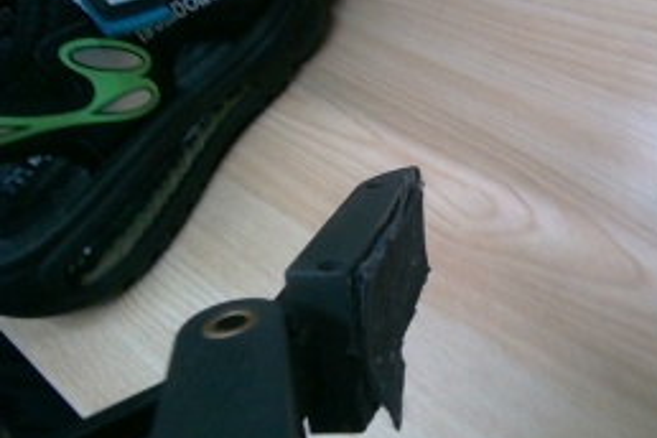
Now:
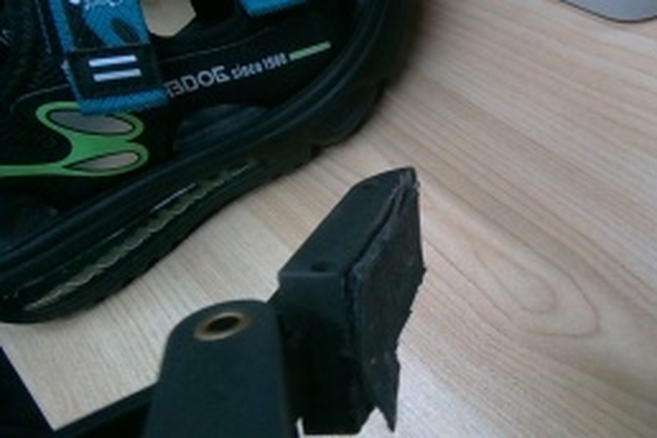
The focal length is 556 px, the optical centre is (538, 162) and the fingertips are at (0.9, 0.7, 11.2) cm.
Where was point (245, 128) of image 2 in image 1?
[226, 58]
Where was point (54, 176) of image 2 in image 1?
[85, 126]
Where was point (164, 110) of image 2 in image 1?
[164, 41]
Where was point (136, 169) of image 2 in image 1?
[153, 109]
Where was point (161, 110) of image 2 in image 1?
[163, 40]
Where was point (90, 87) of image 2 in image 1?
[107, 10]
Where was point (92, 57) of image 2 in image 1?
out of view
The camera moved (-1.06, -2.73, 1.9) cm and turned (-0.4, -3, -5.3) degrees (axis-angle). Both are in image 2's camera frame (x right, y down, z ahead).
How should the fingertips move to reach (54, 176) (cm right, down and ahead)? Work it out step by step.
In image 1: (85, 126)
Lens distortion: small
Corrected for the turn = (85, 126) rotated by (0.4, 3, 5.3) degrees = (136, 85)
Parallax in y = 85 − 176 = -91 px
Pixels from centre = 85 − 162 = -77 px
Depth = (focal length × move down − pixels from centre × move ahead) ÷ parallax = (556 × (-2.73) − (-77) × 1.9) ÷ (-91) = (-1517.88 − (-146.3)) ÷ (-91) = -1371.58 ÷ (-91) = 15.1 cm
Right of the camera ≈ -13.3 cm
Down from the camera ≈ 0.4 cm
From the fingertips = (right, down, depth) − fingertips = (-13.3, 0.4, 15.1) − (0.9, 0.7, 11.2) = (-14.2, -0.3, 3.9) cm
Between the fingers? no
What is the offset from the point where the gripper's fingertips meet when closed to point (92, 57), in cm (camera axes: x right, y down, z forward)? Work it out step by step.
In image 1: out of view, so can't triangulate
Estimated depth ≈ 14.1 cm
Right of the camera = (x − centre x) × depth ÷ focal length = (92 − 538) × 14.1 ÷ 556 = -11.3 cm
Down from the camera = (y − centre y) × depth ÷ focal length = (57 − 162) × 14.1 ÷ 556 = -2.7 cm
From the fingertips = (right, down, depth) − fingertips = (-11.3, -2.7, 14.1) − (0.9, 0.7, 11.2) = (-12.2, -3.4, 2.9) cm
Between the fingers? no
